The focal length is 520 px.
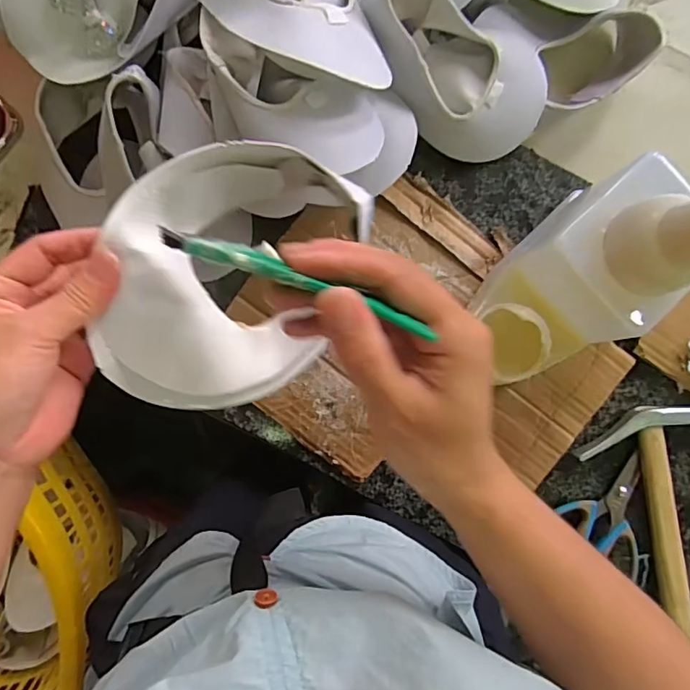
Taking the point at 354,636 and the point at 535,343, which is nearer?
the point at 354,636

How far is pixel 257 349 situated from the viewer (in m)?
0.32

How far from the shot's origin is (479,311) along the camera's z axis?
476 millimetres

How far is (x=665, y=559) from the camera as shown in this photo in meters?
0.50

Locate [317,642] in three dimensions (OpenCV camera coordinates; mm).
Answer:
(-14, 146, 252)

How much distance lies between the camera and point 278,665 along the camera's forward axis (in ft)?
0.79

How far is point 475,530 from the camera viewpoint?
0.822 ft

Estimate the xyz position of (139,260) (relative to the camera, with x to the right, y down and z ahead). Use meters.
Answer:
(-0.110, -0.045, 0.274)

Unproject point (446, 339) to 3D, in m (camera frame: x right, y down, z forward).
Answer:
(0.042, -0.002, 0.219)

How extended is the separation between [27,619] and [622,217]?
0.85 meters

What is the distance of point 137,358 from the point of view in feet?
0.93

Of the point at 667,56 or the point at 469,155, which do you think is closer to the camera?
the point at 469,155

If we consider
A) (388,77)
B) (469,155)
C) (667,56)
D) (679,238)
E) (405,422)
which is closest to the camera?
(405,422)

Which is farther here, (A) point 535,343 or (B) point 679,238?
(A) point 535,343

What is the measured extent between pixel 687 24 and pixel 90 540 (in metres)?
0.88

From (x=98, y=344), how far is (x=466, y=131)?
0.36 m

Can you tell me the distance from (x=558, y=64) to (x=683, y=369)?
1.104ft

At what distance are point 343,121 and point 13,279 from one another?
271 mm

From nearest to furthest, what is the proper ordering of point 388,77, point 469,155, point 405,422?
1. point 405,422
2. point 388,77
3. point 469,155

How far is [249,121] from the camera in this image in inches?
15.61

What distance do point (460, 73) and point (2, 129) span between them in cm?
45.4

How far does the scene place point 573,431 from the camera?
515 mm

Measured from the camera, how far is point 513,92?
0.48 m
